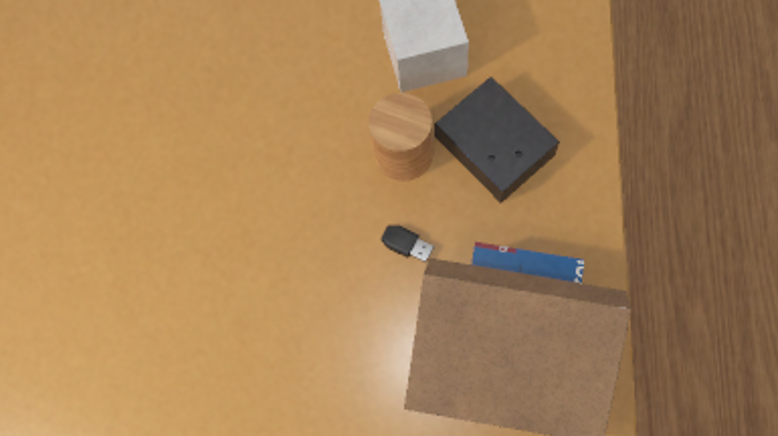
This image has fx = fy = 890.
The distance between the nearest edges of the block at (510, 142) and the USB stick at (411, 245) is 6 centimeters.
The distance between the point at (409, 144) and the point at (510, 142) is 7 centimeters.
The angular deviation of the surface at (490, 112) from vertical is 90 deg.
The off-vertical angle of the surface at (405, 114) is 90 deg.
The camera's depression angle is 72 deg.
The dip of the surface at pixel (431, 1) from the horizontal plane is 0 deg.
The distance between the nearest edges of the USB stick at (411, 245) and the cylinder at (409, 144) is 3 centimeters.
